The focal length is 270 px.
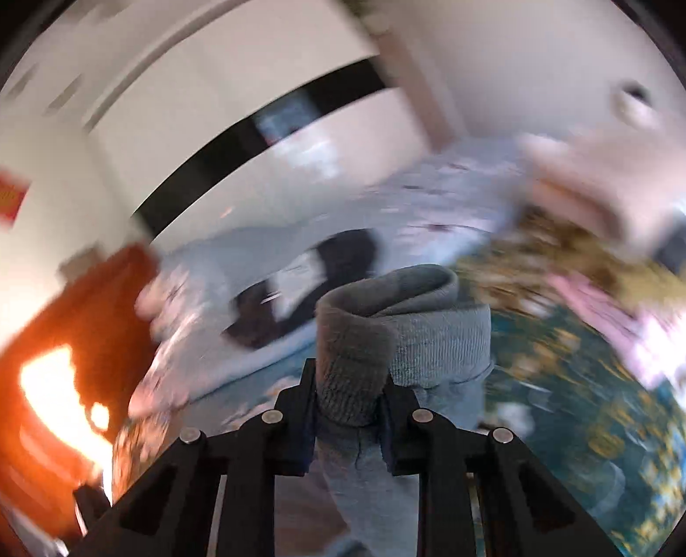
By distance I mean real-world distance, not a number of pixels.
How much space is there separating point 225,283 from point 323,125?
1169 mm

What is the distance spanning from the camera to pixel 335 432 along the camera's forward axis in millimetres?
94

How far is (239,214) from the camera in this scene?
1680 millimetres

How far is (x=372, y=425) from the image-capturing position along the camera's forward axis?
0.092m

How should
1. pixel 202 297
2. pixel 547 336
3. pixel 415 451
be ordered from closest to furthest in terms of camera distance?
pixel 415 451
pixel 547 336
pixel 202 297

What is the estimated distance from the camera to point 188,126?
4.481 ft

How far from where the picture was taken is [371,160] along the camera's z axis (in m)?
1.648

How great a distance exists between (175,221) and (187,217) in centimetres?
11.1

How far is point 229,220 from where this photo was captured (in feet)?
5.536

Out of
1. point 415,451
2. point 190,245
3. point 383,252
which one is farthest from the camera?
point 190,245

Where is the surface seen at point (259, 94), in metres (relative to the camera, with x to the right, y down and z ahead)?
(-0.527, -1.194, 1.370)

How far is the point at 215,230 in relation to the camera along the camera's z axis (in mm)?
1699

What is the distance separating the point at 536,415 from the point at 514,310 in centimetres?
17.6

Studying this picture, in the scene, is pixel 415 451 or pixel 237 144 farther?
pixel 237 144

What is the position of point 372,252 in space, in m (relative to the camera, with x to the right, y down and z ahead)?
(0.071, -0.064, 0.642)

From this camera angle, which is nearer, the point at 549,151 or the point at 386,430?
the point at 386,430

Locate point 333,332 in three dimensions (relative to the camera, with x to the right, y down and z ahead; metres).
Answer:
(-0.004, 0.020, 0.100)

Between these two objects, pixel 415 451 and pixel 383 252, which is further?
pixel 383 252

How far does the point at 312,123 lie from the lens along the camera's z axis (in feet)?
4.933

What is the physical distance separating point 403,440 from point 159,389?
0.867 m

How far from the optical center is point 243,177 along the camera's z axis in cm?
158.3

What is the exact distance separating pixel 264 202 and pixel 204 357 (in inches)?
49.34

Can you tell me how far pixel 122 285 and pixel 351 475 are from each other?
61.42 inches
